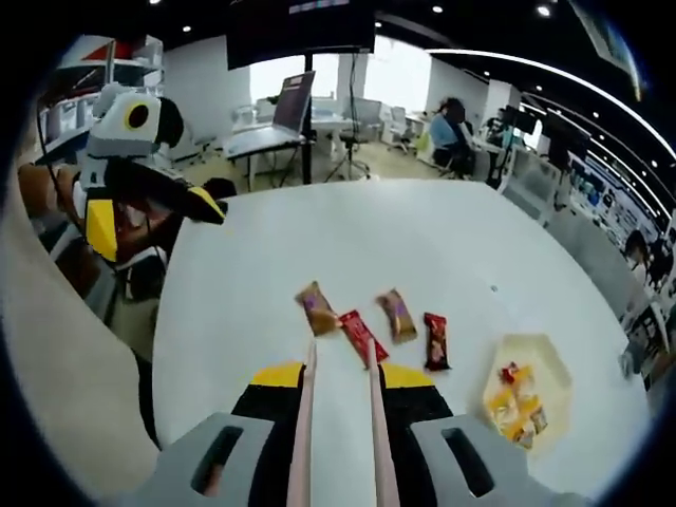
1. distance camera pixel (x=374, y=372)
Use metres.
0.098 metres
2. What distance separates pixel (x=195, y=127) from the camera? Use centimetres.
299.9 centimetres
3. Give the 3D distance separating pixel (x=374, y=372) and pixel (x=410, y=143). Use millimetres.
4623 millimetres
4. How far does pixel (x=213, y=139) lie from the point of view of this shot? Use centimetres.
333.8 centimetres
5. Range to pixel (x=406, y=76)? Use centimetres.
352.6 centimetres
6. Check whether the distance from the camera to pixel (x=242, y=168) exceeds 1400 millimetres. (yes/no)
yes
